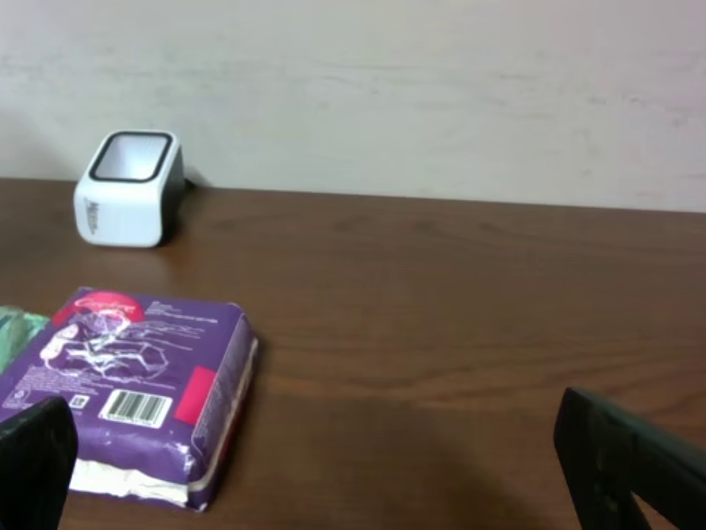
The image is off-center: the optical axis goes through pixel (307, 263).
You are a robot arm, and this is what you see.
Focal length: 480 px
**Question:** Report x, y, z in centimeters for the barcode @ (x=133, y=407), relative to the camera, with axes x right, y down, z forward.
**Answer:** (-8.6, 7.1, 23.4)

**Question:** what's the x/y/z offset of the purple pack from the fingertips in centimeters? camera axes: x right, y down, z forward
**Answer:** (-9.0, 1.8, 16.7)

